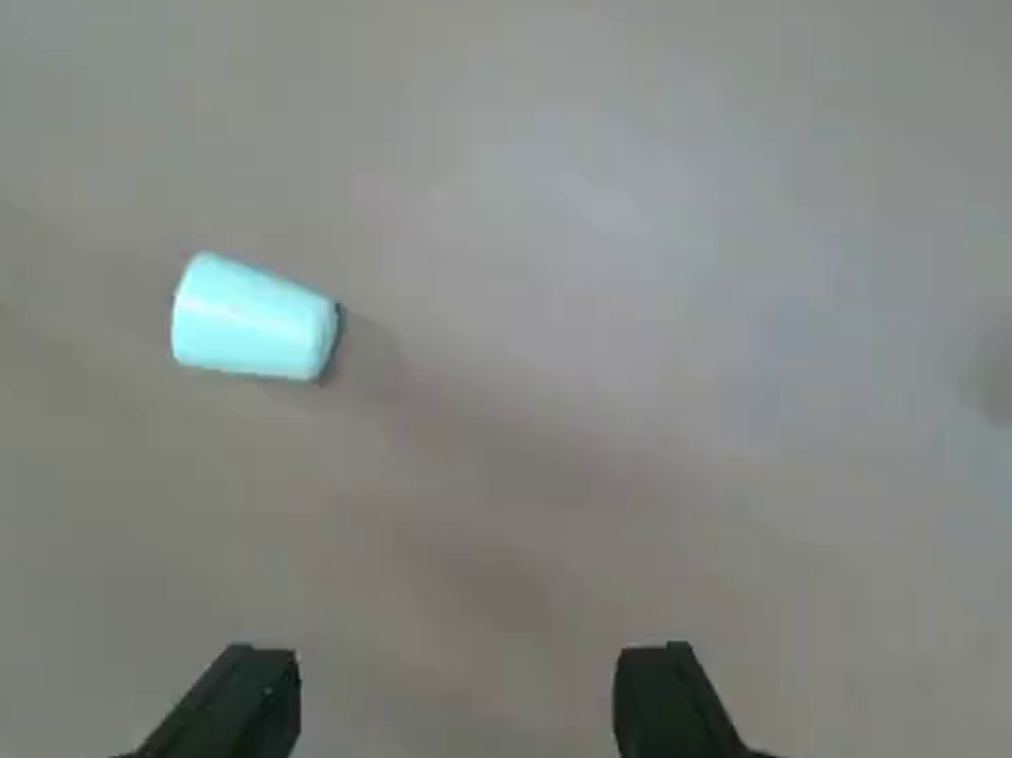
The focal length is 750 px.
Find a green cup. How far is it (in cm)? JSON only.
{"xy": [254, 319], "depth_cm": 45.4}
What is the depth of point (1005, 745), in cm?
51.9
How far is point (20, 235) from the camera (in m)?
0.512
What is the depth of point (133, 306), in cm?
51.4
